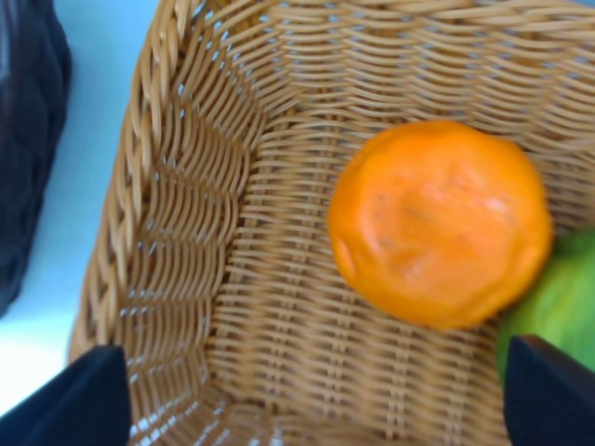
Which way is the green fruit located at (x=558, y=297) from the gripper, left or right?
With respect to the fingers, the green fruit located at (x=558, y=297) is located on the right.
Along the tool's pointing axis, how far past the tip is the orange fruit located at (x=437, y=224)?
In the gripper's forward direction, the gap from the tips to the orange fruit located at (x=437, y=224) measures 6.3 centimeters.
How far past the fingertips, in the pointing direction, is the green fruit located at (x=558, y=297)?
The approach-axis offset between the TCP and the green fruit located at (x=558, y=297) is 5.7 centimeters.
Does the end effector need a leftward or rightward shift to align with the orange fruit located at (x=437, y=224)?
To reach the orange fruit located at (x=437, y=224), the hand has to go right.
